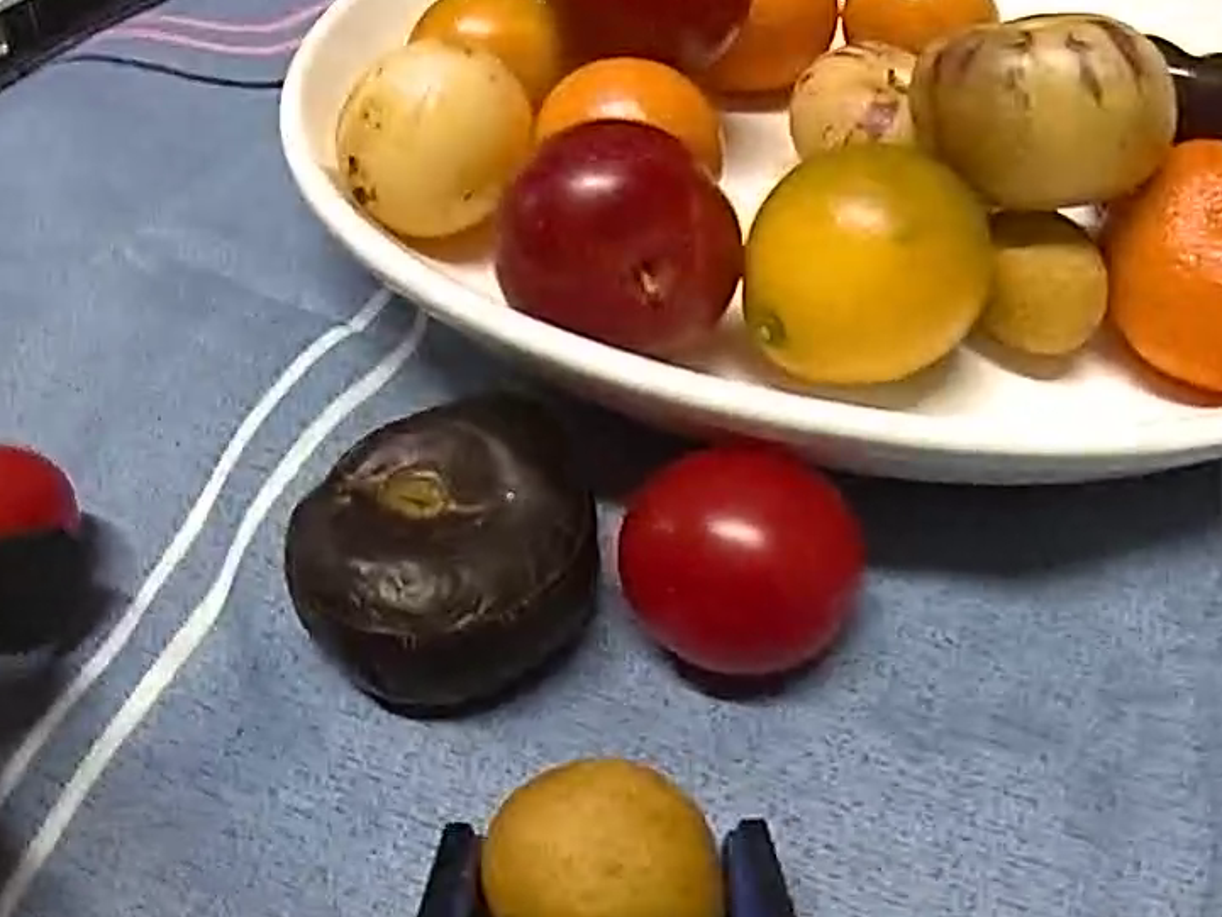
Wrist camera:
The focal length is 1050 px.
For the small red tomato seen at x=741, y=560, is its width over 60 mm? Answer yes or no.
no
How far back from the lens is the streaked yellow-green fruit seen at x=1061, y=107? (Unit: mm) Just the number.
133
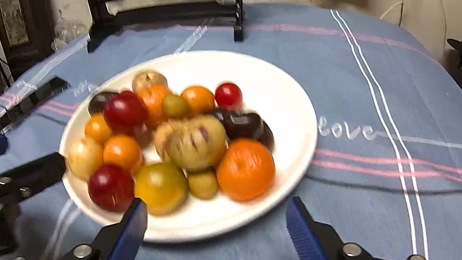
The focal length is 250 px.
For the streaked yellow-green fruit seen at x=196, y=147, is its width over 30 mm? Answer yes or no.
yes
How far back from the lens is the small red tomato seen at x=227, y=94? (Unit: mm) Just the number.
256
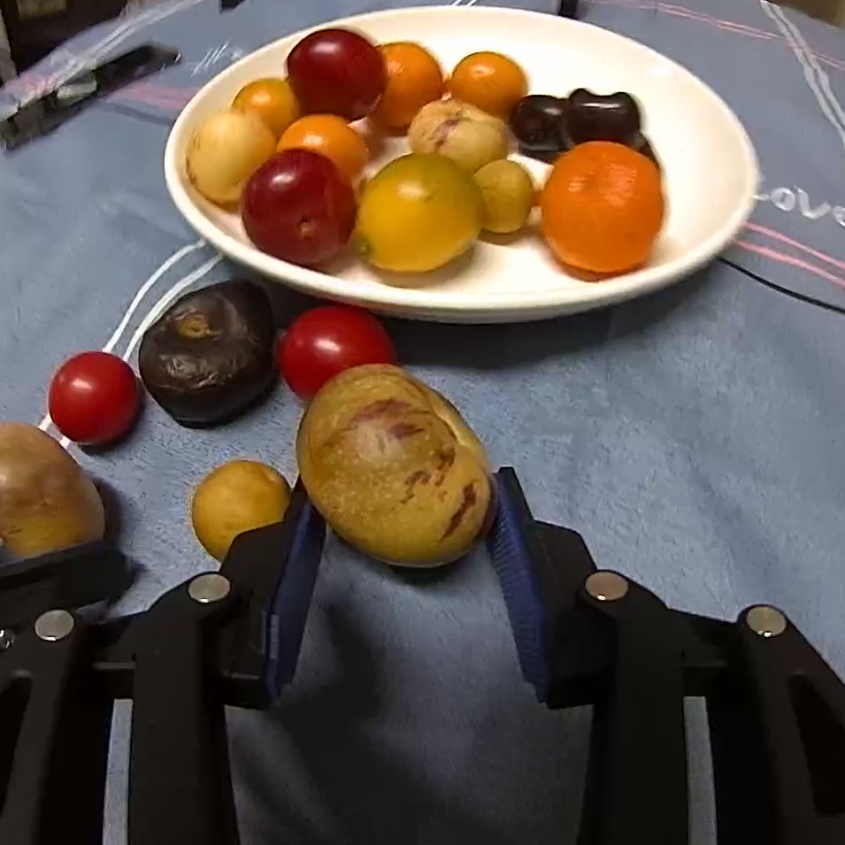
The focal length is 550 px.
For the yellow fruit seen at x=419, y=210, is its width over 18 mm? Answer yes or no.
yes
How far back from the lens is the orange seen at x=602, y=198? (Unit: mm) Just the number.
157
